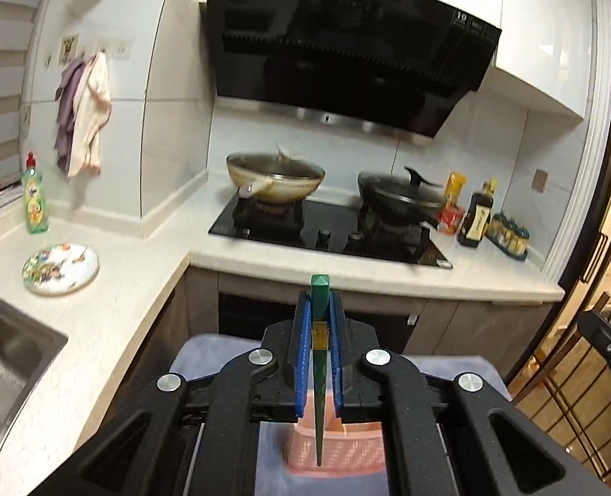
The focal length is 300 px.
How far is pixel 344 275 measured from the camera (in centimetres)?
75.8

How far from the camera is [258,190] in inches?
32.55

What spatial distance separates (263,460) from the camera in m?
0.361

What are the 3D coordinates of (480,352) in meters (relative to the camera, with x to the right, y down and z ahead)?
(0.660, 0.418, 0.957)

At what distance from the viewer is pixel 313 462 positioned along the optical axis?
1.079ft

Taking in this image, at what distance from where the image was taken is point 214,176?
123.8 centimetres

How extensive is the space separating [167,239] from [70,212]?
0.331 metres

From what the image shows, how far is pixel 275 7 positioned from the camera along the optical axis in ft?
2.087

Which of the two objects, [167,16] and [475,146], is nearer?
[167,16]

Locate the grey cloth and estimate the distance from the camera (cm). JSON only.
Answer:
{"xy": [202, 358], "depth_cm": 52.4}

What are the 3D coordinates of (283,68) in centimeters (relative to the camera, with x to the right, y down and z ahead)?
(-8.4, -61.8, 90.1)

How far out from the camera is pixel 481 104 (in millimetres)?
1078

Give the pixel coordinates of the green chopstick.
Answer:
(319,392)

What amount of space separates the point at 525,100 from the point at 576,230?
0.601 m

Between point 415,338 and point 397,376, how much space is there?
927 millimetres

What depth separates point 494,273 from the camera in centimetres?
90.6

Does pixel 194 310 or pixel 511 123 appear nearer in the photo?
pixel 194 310

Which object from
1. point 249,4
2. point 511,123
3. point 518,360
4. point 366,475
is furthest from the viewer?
point 511,123

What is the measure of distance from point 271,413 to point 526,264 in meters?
1.354

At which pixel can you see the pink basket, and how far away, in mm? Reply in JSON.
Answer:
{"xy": [338, 455], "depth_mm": 317}
